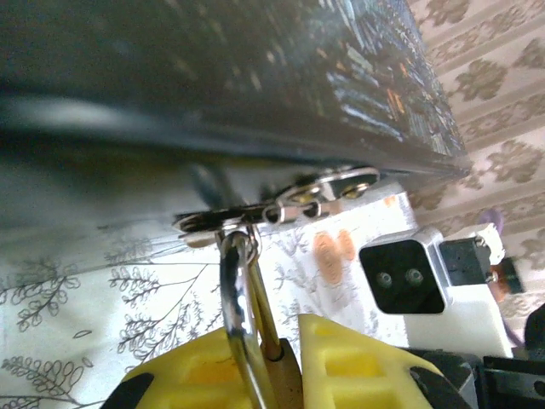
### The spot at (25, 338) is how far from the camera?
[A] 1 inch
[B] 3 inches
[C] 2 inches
B

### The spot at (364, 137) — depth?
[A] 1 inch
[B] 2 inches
B

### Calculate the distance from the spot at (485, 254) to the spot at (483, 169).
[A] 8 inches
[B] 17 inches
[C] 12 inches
B

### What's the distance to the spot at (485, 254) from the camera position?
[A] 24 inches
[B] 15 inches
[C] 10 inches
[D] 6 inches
D

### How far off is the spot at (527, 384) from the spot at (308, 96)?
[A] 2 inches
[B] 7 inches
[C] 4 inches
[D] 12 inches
B

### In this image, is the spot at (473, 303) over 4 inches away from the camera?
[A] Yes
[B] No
A

